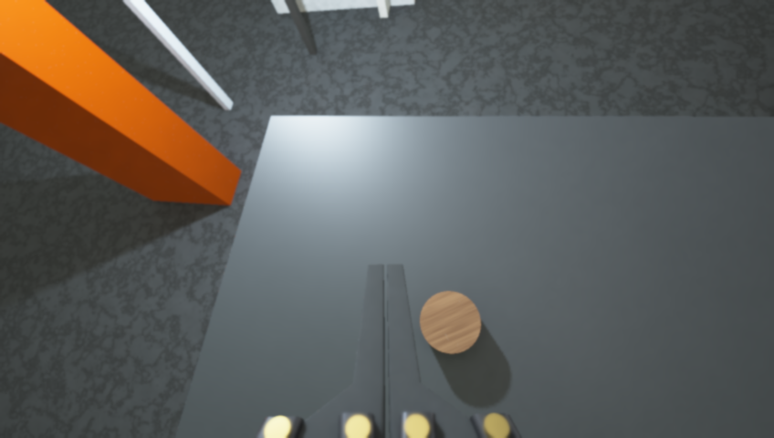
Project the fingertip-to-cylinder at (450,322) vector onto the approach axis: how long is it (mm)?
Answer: Roughly 139 mm ahead of the tips.
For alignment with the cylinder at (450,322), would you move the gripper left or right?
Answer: Right for the cylinder at (450,322).
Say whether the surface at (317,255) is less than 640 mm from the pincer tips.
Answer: yes
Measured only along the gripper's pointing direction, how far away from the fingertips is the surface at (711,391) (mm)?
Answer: 80 mm from the fingertips.
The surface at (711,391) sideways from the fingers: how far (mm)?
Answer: From here, 280 mm to the right.
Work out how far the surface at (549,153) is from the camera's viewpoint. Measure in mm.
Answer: 400 mm from the camera.
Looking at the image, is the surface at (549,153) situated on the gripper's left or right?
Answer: Easy: right.
